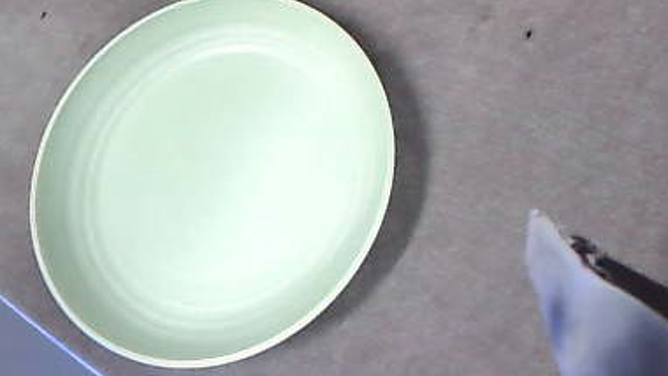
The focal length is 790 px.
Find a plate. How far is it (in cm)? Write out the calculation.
Position in the image: (218, 153)
Opposite edges: (93, 338), (331, 20)
Size in pixels = √((331 - 93)² + (338 - 20)²) = 397 px
True size ≈ 19.7 cm
Distance = focal length × true size / size in pixels = 790 × 19.7 / 397 = 39.2 cm
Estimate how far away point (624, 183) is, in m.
0.350
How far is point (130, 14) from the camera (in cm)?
48.7
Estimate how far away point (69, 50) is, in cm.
49.3
